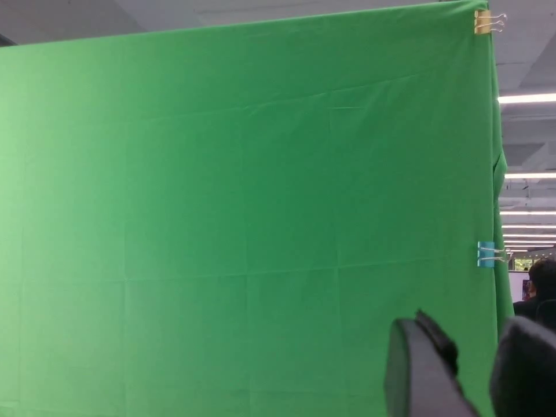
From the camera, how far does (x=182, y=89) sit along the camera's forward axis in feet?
2.818

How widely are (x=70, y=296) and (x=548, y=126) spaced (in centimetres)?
653.6

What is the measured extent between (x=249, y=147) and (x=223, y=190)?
0.260 ft

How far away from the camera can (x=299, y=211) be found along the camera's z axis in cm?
78.0

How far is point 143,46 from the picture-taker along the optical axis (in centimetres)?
88.9

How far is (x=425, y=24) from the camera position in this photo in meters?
0.760

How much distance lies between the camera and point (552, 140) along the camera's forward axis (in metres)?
6.340

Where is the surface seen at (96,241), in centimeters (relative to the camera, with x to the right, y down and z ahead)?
(-30.4, 5.5, 87.4)

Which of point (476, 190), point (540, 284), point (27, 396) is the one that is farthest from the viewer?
point (540, 284)

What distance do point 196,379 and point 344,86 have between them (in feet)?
1.615

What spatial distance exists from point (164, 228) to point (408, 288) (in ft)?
1.268

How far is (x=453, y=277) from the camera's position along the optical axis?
0.716 metres

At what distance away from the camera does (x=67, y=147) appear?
36.00 inches

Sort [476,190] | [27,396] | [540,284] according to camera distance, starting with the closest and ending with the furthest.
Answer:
[476,190] < [27,396] < [540,284]

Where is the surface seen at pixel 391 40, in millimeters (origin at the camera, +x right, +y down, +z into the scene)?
(164, -242, 768)

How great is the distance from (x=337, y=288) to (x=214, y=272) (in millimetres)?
191

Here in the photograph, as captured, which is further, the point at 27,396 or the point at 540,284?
the point at 540,284

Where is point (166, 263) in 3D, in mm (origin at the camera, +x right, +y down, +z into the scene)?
(-177, 87, 831)

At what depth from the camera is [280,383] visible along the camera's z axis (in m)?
0.754

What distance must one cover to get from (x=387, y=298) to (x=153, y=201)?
0.399 meters

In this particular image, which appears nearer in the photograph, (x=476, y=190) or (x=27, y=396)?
(x=476, y=190)

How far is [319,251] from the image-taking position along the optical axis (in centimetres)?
76.5
